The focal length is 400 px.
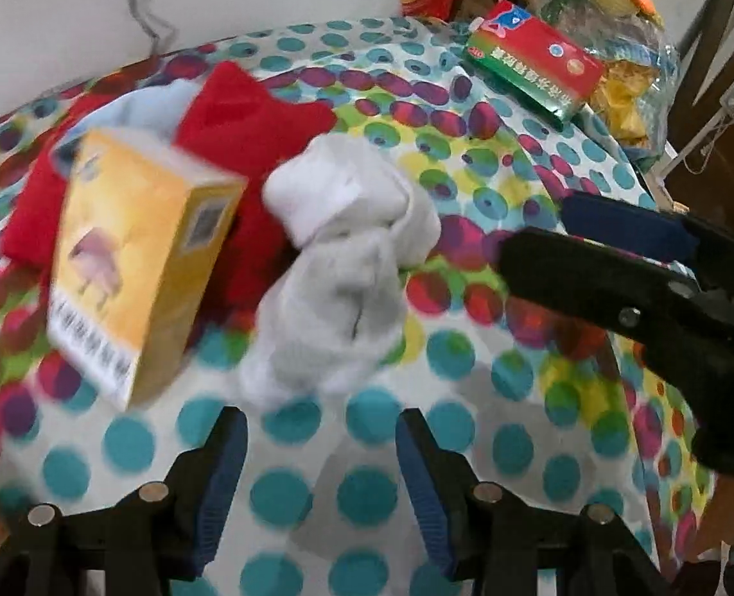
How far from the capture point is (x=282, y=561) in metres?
0.124

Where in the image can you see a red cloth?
(237, 124)

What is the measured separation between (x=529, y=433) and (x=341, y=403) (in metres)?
0.092

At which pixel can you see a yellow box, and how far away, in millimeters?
[134, 259], 99 millimeters

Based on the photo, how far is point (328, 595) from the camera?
0.399 ft

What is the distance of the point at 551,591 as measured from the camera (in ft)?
0.445

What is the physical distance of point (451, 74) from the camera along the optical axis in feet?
0.890

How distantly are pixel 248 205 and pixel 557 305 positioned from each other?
99mm

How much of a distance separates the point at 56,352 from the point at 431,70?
32.8cm

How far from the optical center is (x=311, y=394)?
157mm

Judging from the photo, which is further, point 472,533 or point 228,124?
point 228,124

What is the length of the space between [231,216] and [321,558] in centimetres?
13.1

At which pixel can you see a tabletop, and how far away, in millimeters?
(462, 432), 164 millimeters

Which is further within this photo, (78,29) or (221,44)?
(221,44)

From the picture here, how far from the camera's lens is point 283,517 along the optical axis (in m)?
0.133

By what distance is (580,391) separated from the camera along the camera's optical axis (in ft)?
0.601

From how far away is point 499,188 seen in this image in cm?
23.6

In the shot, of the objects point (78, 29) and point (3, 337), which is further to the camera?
point (78, 29)

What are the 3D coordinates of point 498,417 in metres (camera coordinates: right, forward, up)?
(0.062, 0.170, -0.054)

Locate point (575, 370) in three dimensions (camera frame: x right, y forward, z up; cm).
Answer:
(11.2, 18.7, -3.7)
